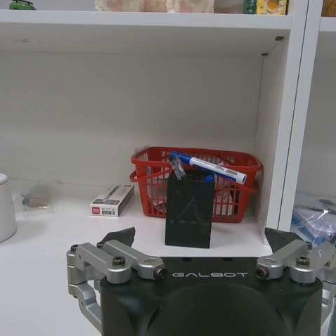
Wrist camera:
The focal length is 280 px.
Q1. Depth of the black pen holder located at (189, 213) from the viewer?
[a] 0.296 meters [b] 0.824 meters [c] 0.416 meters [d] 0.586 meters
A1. [c]

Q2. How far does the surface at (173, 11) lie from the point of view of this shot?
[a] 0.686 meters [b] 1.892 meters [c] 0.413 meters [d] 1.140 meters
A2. [c]

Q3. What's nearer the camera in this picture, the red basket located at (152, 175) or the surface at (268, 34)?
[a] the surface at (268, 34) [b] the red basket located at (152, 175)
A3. [a]

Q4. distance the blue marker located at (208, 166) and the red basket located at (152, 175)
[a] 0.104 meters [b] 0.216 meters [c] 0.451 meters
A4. [a]

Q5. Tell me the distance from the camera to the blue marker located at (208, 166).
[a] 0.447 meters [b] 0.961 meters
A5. [a]

